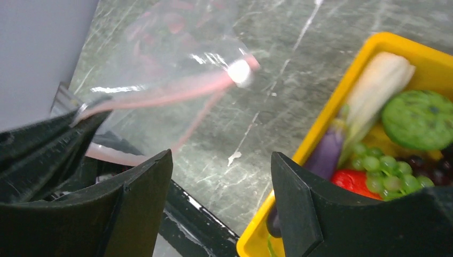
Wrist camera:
When laying out callouts, which side of the red pepper at (348, 179), left or right, is farther from the gripper?
=> right
Swinging the camera left or right would put the yellow tray at (433, 62) closer to the centre of view. Which is it?
=> right
